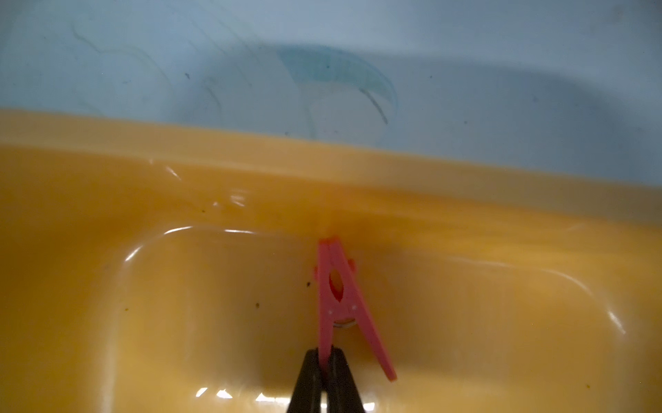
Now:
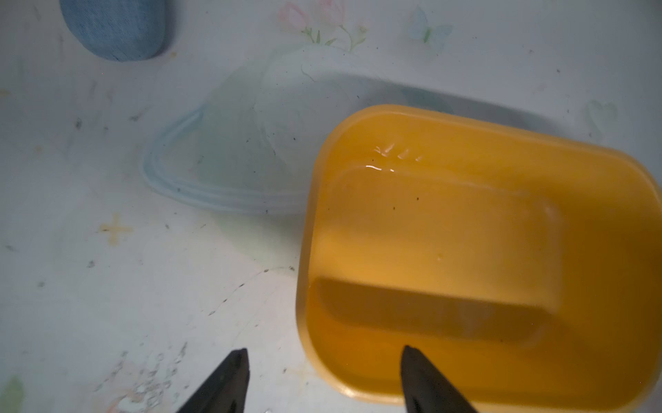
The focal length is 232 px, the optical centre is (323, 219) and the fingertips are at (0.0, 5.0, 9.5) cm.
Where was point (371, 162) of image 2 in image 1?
[204, 215]
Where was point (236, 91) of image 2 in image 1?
out of view
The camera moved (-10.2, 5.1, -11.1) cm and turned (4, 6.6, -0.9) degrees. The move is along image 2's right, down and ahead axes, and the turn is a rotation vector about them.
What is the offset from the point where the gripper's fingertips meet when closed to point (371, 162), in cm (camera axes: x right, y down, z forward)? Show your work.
Same point in image 1: (204, 215)
Lens distortion: small
With the camera's turn undone = (204, 215) rotated by (-4, -6.6, 0.9) degrees = (168, 229)
Disparity in x = 168 - 371 = -203 px
Pixels from centre = 168 - 323 = -155 px
Depth = (focal length · move right - pixels from centre · move ahead) / disparity = (232 · (-10.2) - (-155) · (-11.1)) / (-203) = (-2366.4 - 1720.5) / (-203) = -4086.9 / (-203) = 20.1 cm
Right of the camera ≈ 4.1 cm
Down from the camera ≈ -4.7 cm
From the fingertips = (right, down, depth) - fingertips = (4.1, -4.7, 20.1) - (0.0, 5.0, 9.5) = (4.1, -9.7, 10.6) cm
Would the fingertips close on that exact spot? no
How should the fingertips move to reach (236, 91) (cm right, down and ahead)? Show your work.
Same point in image 1: out of view, so can't triangulate
Estimated depth ≈ 19.8 cm
Right of the camera ≈ -7.5 cm
Down from the camera ≈ -10.3 cm
From the fingertips = (right, down, depth) - fingertips = (-7.5, -10.3, 19.8) - (0.0, 5.0, 9.5) = (-7.5, -15.3, 10.3) cm
Would the fingertips close on that exact spot? no
